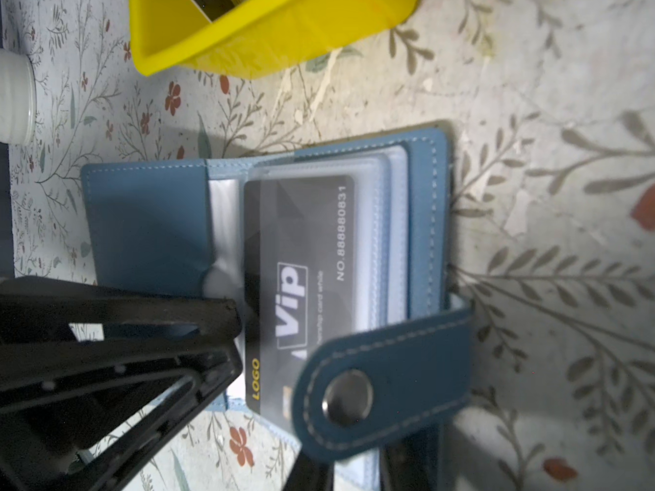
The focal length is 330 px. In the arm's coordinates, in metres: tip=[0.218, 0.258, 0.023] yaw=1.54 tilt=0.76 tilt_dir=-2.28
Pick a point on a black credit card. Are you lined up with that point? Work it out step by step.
Black credit card: at (297, 212)
Going straight down, the gripper lands at: (388, 410)
Error right in the image ~ -0.019 m
Error up in the image ~ 0.058 m
Image right, in the arm's axes = (cos(yaw), sin(yaw)) = (cos(1.54), sin(1.54)) = (0.031, 1.000)
Image up, in the arm's axes = (-sin(yaw), cos(yaw)) = (-1.000, 0.031)
Move = error right * image right + error up * image up = -0.019 * (0.031, 1.000) + 0.058 * (-1.000, 0.031) = (-0.059, -0.017) m
Target = tip + move = (0.218, 0.258) + (-0.059, -0.017) = (0.159, 0.241) m
Distance to move = sqrt((-0.059)**2 + (-0.017)**2) = 0.061 m
Lined up (within 0.02 m)? 0.061 >= 0.02, so no
